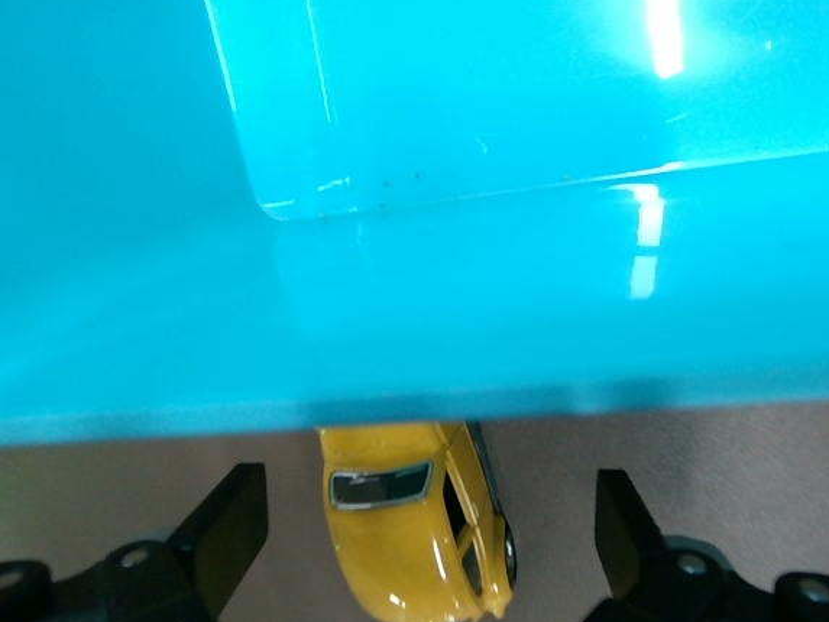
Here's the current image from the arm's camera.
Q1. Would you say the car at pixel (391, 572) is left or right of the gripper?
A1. Left.

